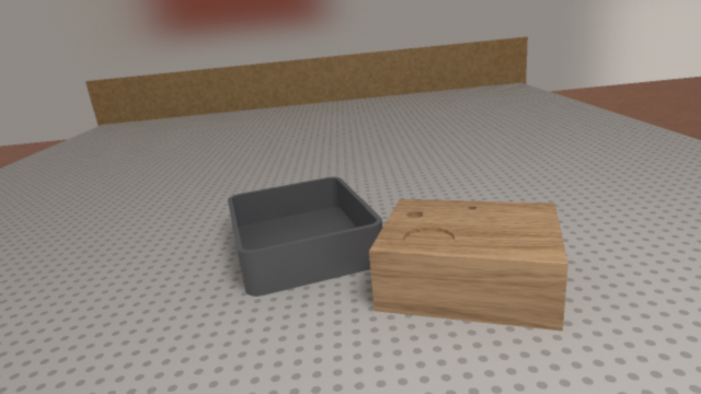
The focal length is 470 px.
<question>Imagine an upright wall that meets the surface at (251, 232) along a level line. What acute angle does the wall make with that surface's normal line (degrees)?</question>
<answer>0 degrees</answer>
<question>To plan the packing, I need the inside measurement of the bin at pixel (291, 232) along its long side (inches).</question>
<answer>5 in</answer>
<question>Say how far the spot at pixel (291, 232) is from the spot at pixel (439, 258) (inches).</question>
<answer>8 in</answer>
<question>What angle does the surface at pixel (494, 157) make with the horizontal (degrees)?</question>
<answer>0 degrees</answer>
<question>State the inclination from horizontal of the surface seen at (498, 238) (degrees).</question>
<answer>0 degrees</answer>
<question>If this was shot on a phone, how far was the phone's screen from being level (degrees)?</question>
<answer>69 degrees</answer>
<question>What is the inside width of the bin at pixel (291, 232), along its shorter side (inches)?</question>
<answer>4 in</answer>
